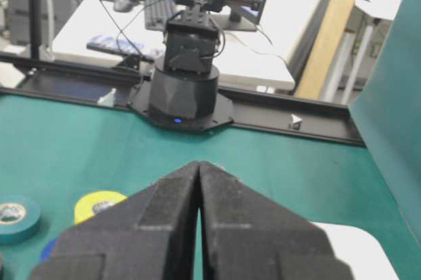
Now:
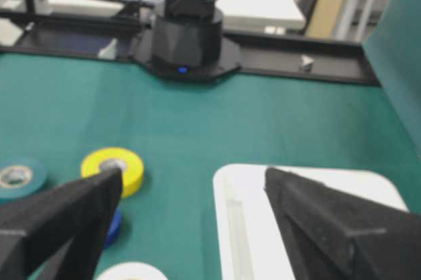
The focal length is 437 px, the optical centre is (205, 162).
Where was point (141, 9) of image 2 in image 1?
[141, 62]
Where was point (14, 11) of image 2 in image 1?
[19, 56]
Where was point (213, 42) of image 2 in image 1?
[208, 96]
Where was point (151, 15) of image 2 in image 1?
[150, 68]
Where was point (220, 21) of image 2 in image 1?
[216, 77]
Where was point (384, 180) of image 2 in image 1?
[368, 235]
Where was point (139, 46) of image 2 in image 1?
[137, 96]
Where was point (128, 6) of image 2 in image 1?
[129, 59]
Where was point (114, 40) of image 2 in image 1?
[114, 89]
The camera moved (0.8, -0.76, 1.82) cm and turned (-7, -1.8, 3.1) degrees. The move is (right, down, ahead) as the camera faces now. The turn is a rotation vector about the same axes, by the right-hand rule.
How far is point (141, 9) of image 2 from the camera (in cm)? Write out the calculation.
Same point in image 1: (141, 62)
Lens distortion: small
Corrected for the turn = (141, 62) rotated by (7, 1.8, -3.1) degrees = (146, 8)
Shift in x = 146 - 141 = 5 px, too small to triangulate
Depth ~ 101.2 cm
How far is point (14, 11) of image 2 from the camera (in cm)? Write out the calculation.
Same point in image 1: (19, 56)
Lens distortion: small
Corrected for the turn = (19, 56) rotated by (7, 1.8, -3.1) degrees = (22, 10)
Shift in x = 22 - 14 = 8 px, too small to triangulate
Depth ~ 90.1 cm
